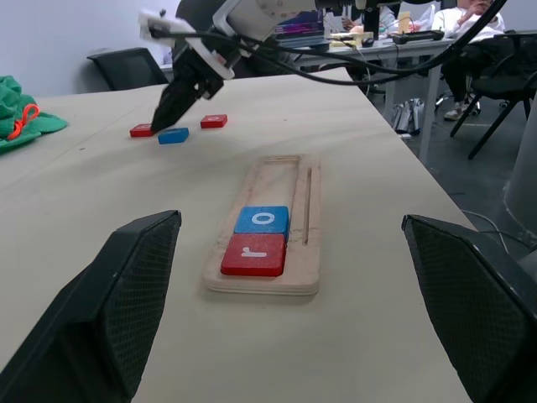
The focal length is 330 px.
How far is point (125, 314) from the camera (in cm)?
6.4
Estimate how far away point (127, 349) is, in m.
0.06
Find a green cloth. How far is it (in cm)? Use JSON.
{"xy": [13, 101], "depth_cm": 45.5}
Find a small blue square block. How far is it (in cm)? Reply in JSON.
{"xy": [271, 218], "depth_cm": 19.9}
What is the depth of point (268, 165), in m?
0.29
